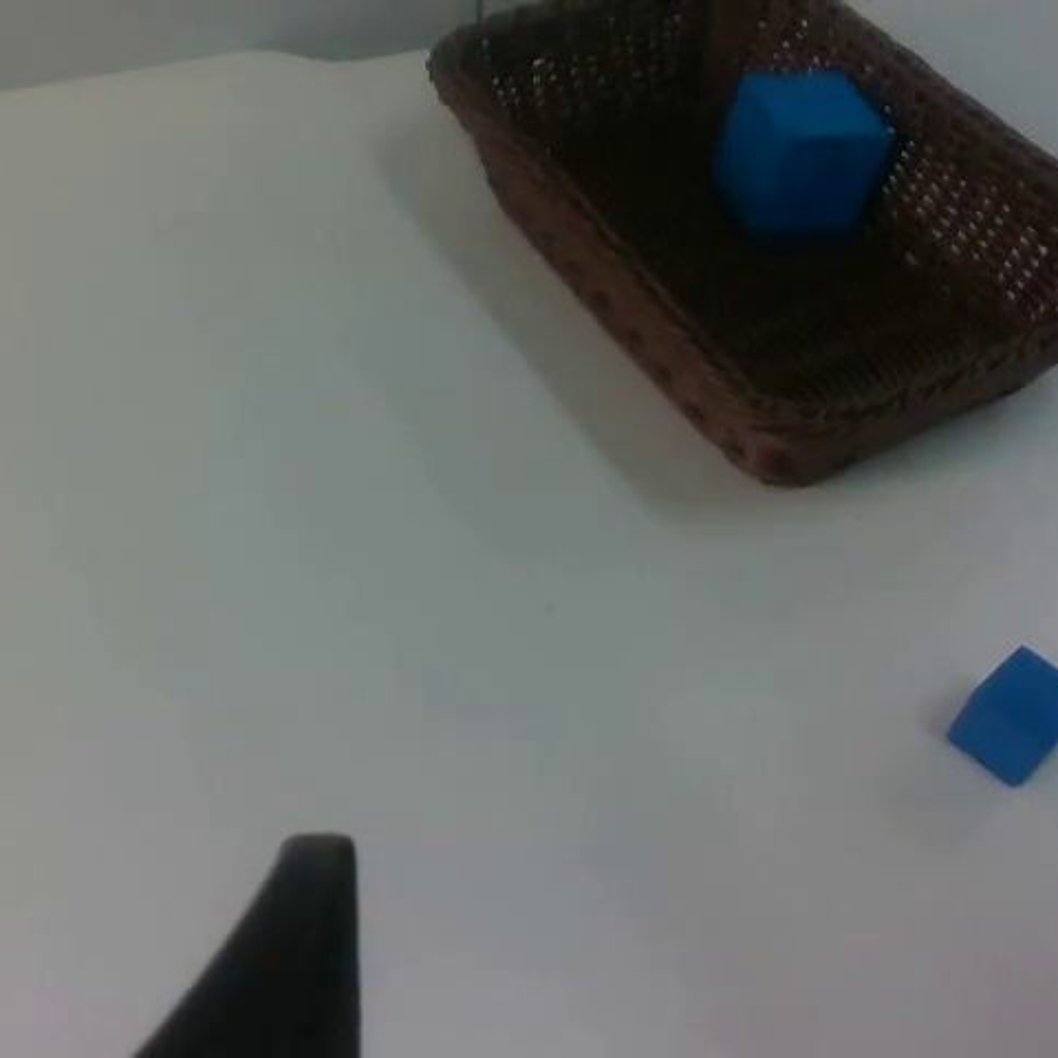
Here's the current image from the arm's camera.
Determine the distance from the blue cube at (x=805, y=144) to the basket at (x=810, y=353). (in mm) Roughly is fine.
89 millimetres
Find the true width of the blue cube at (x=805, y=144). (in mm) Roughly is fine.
73 millimetres
